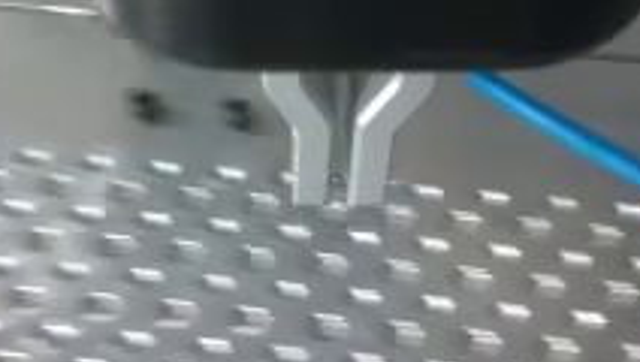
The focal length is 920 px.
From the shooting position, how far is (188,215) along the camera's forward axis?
0.875 ft

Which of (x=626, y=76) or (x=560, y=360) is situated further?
(x=626, y=76)

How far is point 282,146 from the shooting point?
28.6 cm

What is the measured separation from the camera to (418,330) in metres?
0.25

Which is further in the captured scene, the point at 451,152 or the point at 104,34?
the point at 104,34

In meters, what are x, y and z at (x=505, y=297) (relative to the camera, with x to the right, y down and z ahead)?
(0.051, 0.032, 0.257)

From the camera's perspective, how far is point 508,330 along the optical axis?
250mm

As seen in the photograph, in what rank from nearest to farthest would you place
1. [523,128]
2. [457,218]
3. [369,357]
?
[369,357] < [457,218] < [523,128]

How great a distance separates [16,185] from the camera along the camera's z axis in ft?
0.88

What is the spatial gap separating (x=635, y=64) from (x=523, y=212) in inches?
3.32

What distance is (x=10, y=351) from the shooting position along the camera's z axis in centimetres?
23.4

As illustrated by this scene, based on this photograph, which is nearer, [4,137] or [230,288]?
[230,288]

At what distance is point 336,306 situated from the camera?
0.823ft

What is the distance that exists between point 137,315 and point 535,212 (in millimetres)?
120

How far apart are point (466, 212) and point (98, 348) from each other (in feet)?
0.37

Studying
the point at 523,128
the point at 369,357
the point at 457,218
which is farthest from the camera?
the point at 523,128

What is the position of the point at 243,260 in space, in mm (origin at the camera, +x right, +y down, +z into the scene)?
(-22, 22, 258)

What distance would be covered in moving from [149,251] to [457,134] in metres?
0.11

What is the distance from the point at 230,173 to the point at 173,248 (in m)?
0.03

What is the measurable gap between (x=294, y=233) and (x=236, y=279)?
2.3 centimetres

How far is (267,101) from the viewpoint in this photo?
0.986ft

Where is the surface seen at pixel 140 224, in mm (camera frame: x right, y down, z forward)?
(-52, 13, 263)

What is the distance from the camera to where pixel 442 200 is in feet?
0.91
